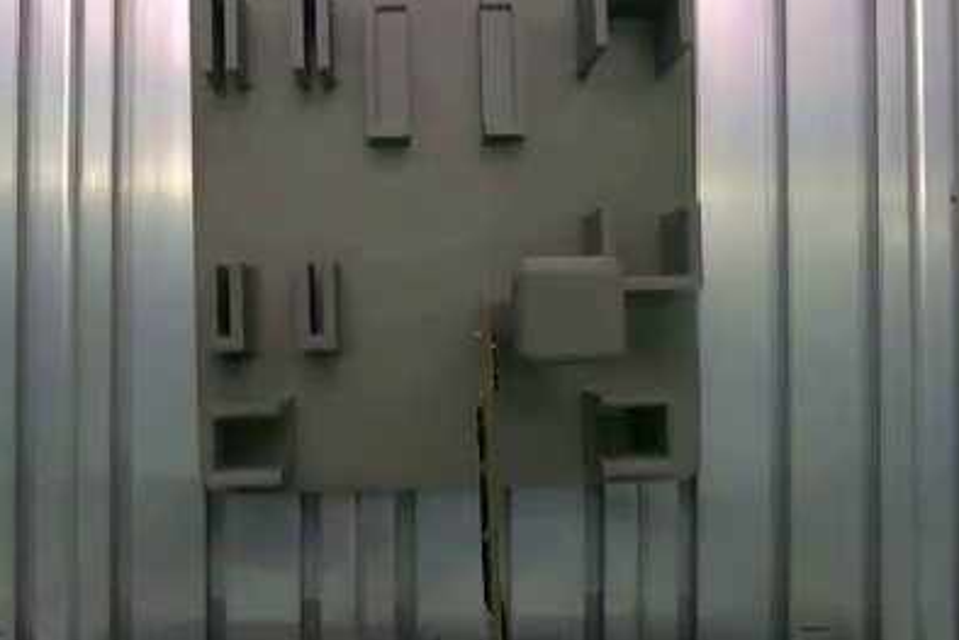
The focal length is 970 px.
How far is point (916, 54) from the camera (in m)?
0.416
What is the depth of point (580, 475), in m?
0.399
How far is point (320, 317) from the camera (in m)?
0.386
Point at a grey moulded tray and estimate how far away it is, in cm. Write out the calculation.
Pixel: (432, 149)
Endpoints: (197, 233), (696, 221)
Span in pixels = sqrt((696 - 197)^2 + (233 - 221)^2) = 499 px
Actual span ≈ 19.9 cm
Distance = focal length * actual span / span in pixels = 970 * 19.9 / 499 = 38.7 cm
